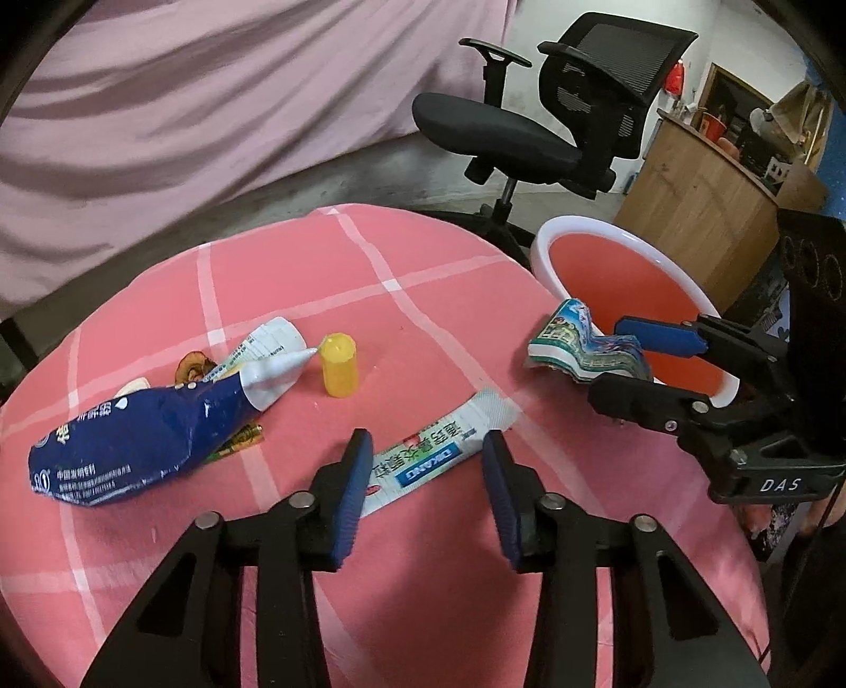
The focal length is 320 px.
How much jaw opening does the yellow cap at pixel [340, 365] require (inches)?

approx. 0.6 inches

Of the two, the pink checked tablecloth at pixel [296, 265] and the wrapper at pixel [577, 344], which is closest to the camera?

the wrapper

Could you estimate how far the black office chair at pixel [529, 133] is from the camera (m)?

approx. 0.508 metres

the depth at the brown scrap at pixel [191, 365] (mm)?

approx. 126 millimetres

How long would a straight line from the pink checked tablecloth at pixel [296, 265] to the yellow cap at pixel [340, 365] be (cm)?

approx. 9.3 centimetres

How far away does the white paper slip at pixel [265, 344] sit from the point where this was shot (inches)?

approx. 5.4 inches

